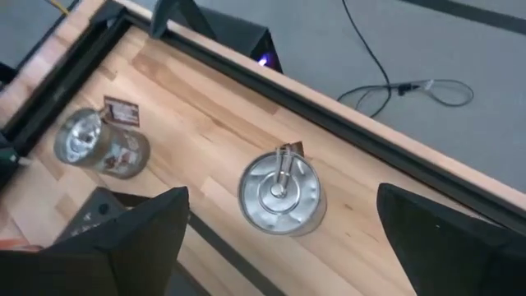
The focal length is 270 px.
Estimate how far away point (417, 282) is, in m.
0.08
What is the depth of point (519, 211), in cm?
24.2
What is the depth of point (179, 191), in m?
0.10
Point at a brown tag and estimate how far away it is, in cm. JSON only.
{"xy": [119, 112], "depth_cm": 34.8}
